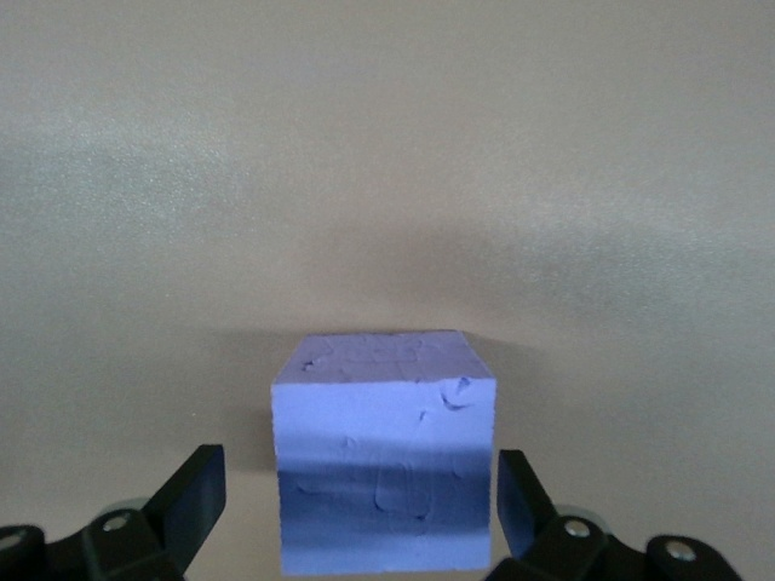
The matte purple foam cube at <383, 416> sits 44mm from the gripper's fingertips.
